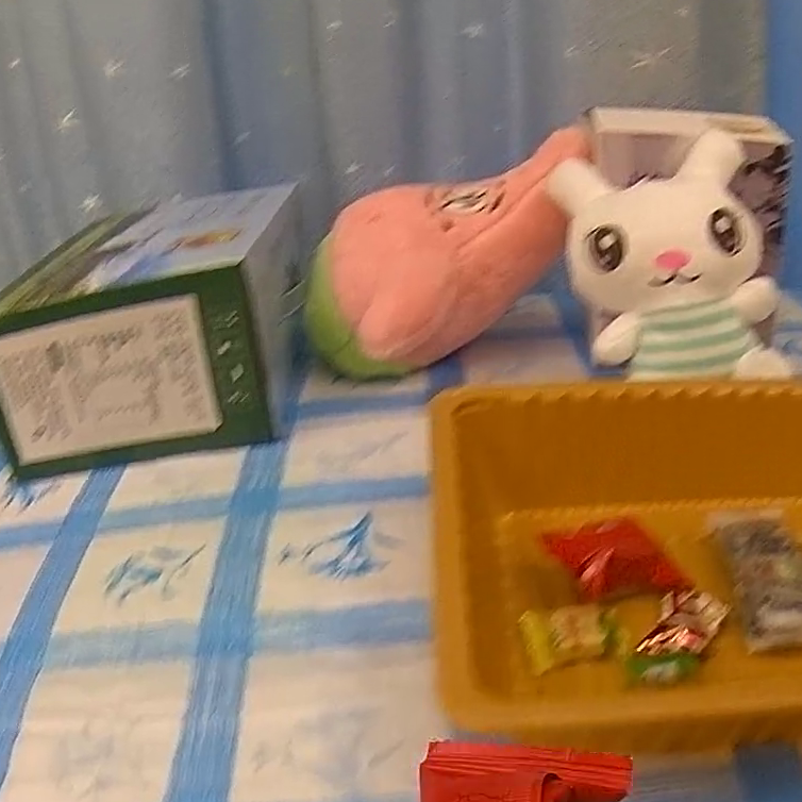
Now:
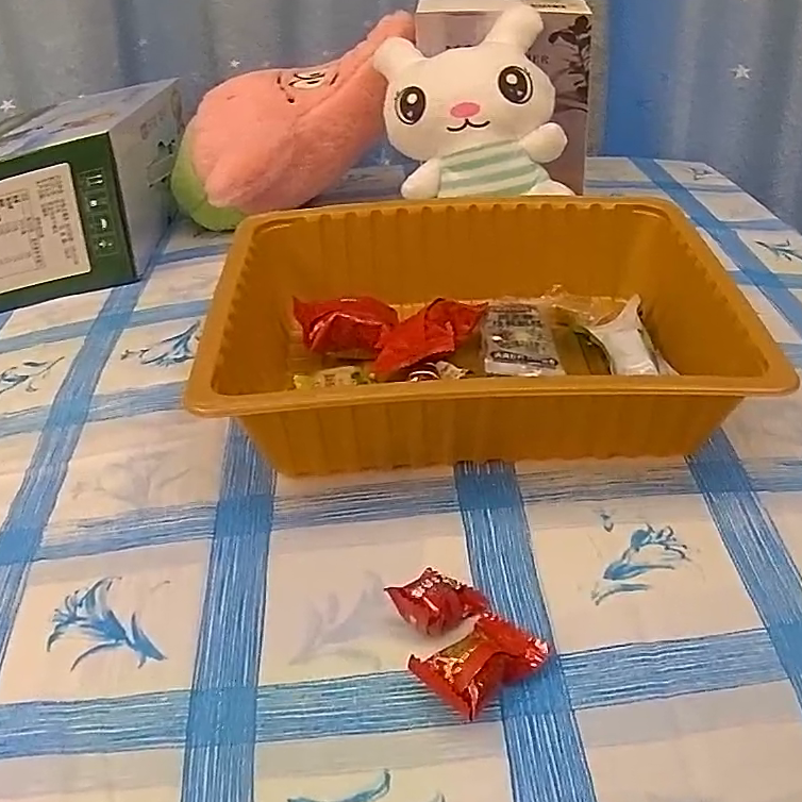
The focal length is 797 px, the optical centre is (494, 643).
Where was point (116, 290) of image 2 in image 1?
[252, 454]
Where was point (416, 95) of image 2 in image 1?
[611, 237]
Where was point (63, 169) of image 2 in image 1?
[186, 304]
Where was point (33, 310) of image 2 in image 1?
[149, 470]
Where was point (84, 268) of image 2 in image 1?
[212, 424]
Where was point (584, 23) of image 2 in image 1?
[782, 155]
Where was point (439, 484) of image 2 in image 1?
[720, 773]
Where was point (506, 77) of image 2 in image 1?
[716, 222]
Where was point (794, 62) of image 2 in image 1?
out of view
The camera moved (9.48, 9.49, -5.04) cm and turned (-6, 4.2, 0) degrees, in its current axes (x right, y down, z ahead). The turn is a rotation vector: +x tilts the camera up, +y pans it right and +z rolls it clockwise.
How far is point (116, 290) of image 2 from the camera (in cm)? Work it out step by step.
Match in image 1: (252, 454)
Lens distortion: too large to triangulate
Estimated depth ≈ 51.3 cm
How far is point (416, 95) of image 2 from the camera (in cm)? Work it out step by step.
Match in image 1: (611, 237)
Lens distortion: too large to triangulate
Estimated depth ≈ 46.0 cm
